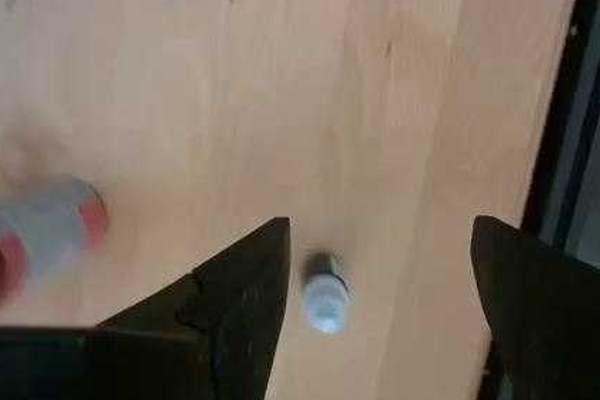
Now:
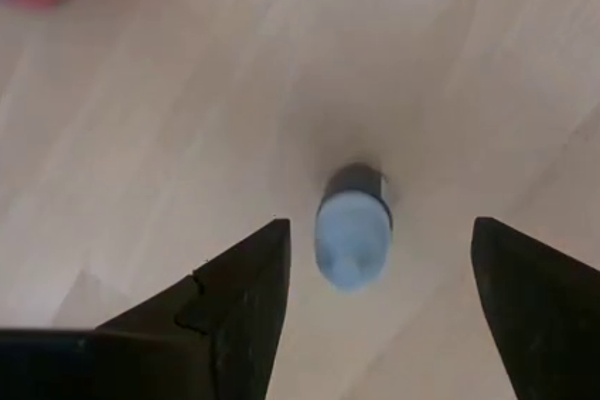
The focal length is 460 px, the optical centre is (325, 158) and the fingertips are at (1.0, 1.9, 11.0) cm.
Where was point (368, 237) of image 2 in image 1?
[333, 301]
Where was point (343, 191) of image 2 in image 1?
[311, 276]
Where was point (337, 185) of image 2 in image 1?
[308, 273]
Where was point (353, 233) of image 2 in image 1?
[325, 301]
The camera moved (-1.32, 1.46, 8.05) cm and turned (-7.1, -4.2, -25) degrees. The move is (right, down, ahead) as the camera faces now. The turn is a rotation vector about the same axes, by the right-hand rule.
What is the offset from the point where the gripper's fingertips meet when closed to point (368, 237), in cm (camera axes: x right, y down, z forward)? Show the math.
In image 1: (333, 301)
Lens distortion: small
With the camera's turn undone = (333, 301) rotated by (7.1, 4.2, 25) degrees = (318, 240)
Shift in x = 318 - 368 = -50 px
Pixels from centre = 318 - 325 = -7 px
Depth = (focal length * move right - pixels from centre * move ahead) / shift = (460 * (-1.32) - (-7) * 8.05) / (-50) = (-607.2 - (-56.35)) / (-50) = -550.85 / (-50) = 11.0 cm
Right of the camera = (x - centre x) * depth / focal length = (368 - 325) * 11.0 / 460 = 1.0 cm
Down from the camera = (y - centre y) * depth / focal length = (237 - 158) * 11.0 / 460 = 1.9 cm
From the fingertips = (right, down, depth) - fingertips = (1.0, 1.9, 11.0) - (1.0, 1.9, 11.0) = (0.0, 0.0, 0.0) cm
Between the fingers? yes
